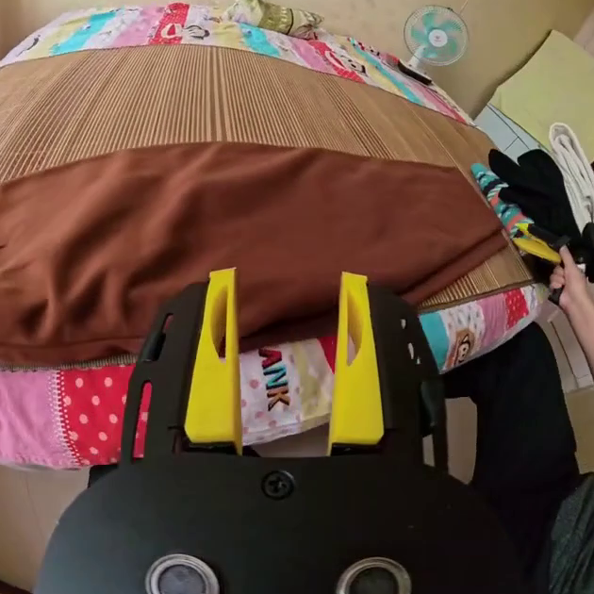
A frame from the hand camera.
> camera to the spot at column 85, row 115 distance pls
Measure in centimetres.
35 cm
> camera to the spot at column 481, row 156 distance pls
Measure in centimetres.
90 cm
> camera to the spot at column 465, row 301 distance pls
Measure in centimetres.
44 cm
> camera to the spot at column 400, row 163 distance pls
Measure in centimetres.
59 cm
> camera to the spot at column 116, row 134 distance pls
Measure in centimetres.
35 cm
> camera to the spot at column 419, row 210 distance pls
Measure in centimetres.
50 cm
